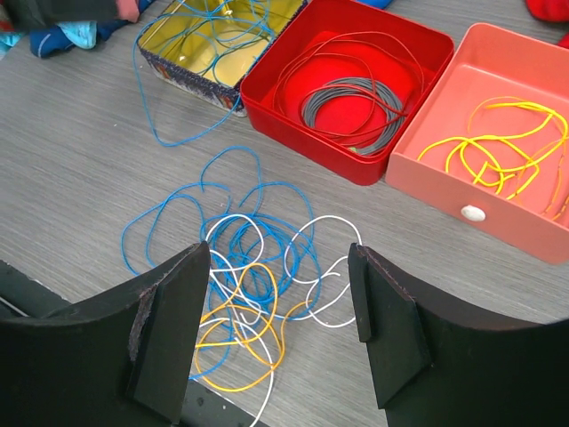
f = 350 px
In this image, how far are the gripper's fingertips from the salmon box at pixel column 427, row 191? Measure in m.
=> About 0.255 meters
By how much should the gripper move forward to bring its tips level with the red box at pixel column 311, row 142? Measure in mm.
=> About 216 millimeters
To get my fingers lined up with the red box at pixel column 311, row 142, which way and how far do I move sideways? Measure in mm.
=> Right: 29 millimeters
